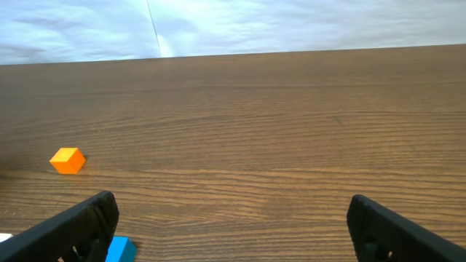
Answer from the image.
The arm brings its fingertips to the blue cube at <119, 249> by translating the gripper 4.1 inches left, 4.9 inches down and 2.6 inches forward.
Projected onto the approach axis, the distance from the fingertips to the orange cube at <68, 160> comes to 7.4 inches.
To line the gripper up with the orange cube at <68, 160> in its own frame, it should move 8.9 inches left and 4.4 inches down.
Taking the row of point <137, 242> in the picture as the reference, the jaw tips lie above it.
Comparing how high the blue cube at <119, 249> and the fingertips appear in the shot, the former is lower.
